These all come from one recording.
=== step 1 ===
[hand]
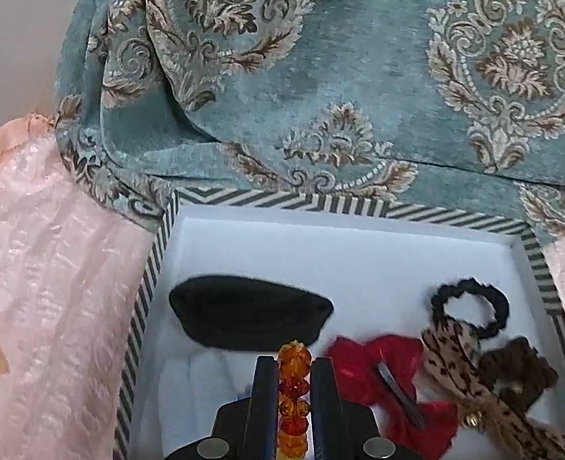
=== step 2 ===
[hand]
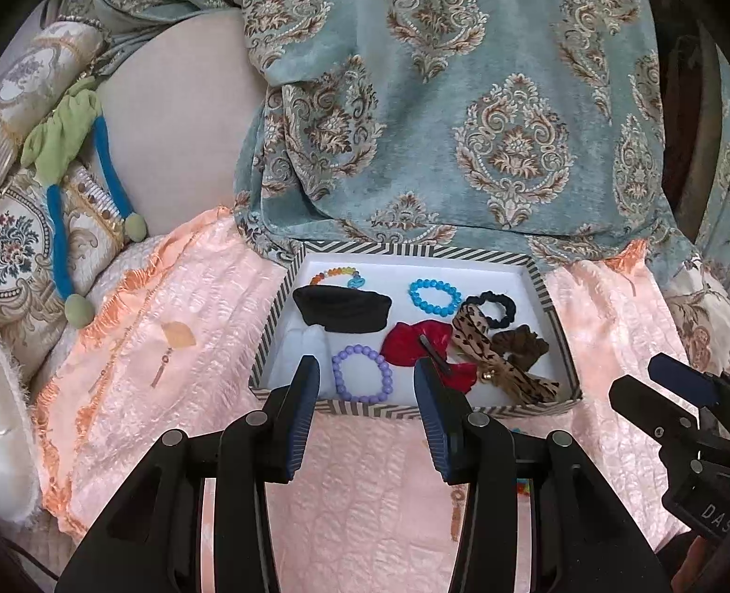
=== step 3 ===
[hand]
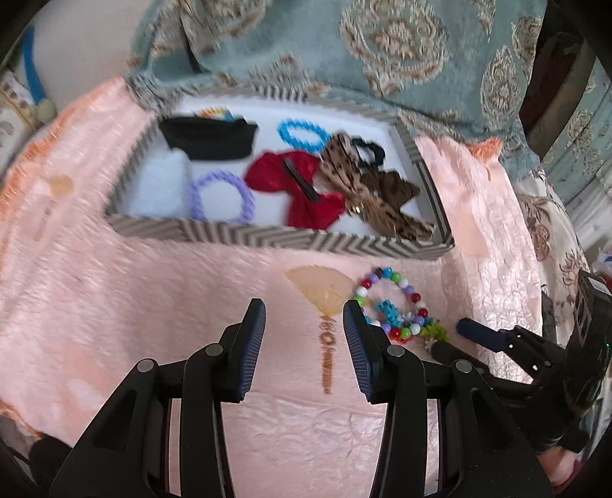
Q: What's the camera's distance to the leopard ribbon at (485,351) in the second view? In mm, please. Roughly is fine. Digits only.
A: 277
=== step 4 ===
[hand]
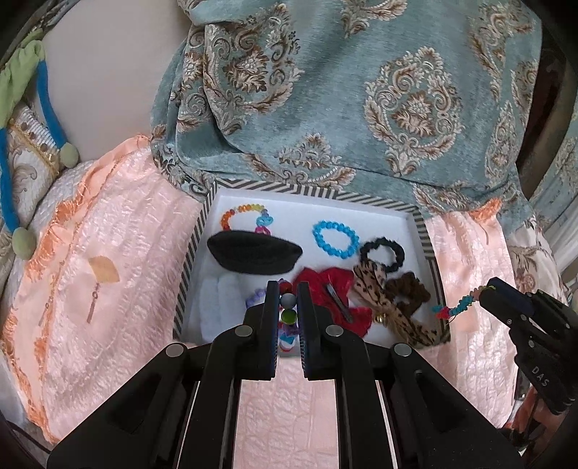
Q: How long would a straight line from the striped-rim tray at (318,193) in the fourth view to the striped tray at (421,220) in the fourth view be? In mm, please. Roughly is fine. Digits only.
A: 176
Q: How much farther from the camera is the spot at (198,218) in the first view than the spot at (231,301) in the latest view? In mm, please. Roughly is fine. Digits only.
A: 135
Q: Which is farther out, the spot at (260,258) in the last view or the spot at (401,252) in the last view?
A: spot at (401,252) in the last view
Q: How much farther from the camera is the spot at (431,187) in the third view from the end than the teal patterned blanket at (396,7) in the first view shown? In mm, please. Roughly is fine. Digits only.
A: 88
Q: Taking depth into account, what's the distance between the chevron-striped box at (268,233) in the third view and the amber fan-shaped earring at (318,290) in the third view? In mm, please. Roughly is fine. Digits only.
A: 62
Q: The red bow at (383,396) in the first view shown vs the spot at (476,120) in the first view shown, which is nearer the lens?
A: red bow at (383,396) in the first view shown
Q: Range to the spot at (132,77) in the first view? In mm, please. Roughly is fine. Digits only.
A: 345
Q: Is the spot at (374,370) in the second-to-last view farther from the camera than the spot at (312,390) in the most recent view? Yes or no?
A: No
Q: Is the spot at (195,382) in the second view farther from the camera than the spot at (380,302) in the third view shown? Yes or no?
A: Yes
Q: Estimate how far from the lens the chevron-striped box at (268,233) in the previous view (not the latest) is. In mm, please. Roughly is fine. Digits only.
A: 176
